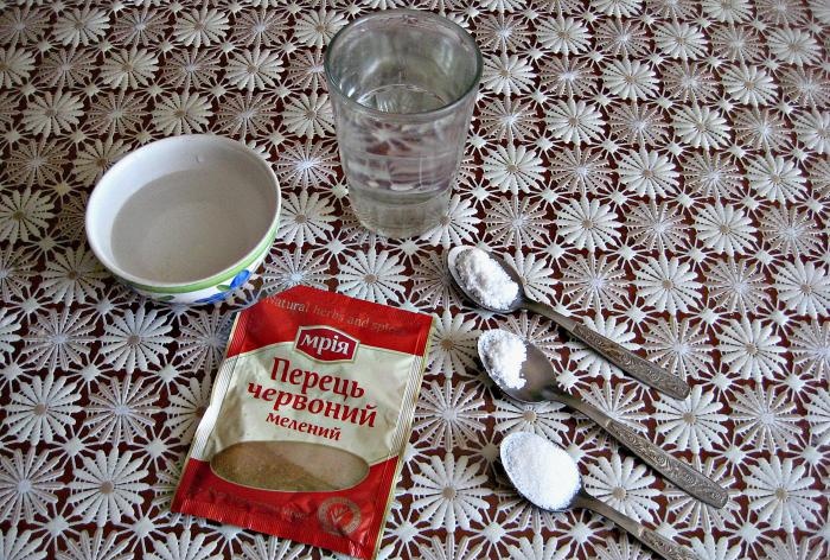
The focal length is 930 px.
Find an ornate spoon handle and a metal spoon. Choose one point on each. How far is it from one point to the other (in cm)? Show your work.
Ornate spoon handle: pixel (653, 456), depth ≈ 41.0 cm
Metal spoon: pixel (618, 431), depth ≈ 41.4 cm
Gap across the image ≈ 1.8 cm
Depth gap = 41.4 - 41.0 = 0.4 cm
Total distance = √(gap across the image² + depth gap²) = √(1.8² + 0.4²) = 1.8 cm
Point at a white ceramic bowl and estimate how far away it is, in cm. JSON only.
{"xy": [184, 217], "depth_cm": 45.5}
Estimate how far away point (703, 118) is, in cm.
51.0
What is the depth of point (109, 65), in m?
0.523
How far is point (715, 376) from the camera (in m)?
0.433
